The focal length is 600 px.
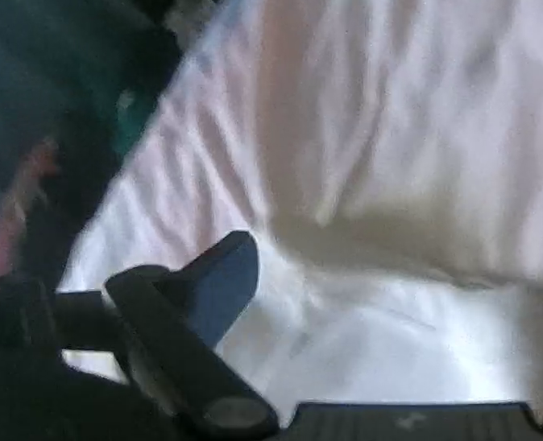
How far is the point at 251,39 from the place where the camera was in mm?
496

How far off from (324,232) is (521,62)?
13.1 centimetres

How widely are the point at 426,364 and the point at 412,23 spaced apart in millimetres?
208

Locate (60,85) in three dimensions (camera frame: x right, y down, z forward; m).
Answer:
(-0.563, -0.323, 1.484)

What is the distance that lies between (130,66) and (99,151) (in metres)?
0.193

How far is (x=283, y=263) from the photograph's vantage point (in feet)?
1.033

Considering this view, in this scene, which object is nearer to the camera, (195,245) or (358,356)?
(358,356)

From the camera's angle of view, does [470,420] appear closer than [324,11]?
Yes

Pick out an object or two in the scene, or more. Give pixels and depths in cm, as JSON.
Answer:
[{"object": "garment", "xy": [404, 324], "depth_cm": 24.1}]

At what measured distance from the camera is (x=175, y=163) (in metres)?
0.505

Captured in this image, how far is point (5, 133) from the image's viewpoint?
57.00 inches

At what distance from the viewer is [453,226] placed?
250 millimetres

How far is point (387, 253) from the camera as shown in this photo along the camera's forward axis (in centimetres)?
27.4

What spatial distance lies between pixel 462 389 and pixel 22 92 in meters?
1.485

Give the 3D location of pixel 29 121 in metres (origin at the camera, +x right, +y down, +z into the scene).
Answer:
(-0.640, -0.227, 1.467)

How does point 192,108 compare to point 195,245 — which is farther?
point 192,108

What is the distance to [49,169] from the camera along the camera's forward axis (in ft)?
4.153

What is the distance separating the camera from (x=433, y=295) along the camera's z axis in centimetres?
23.2
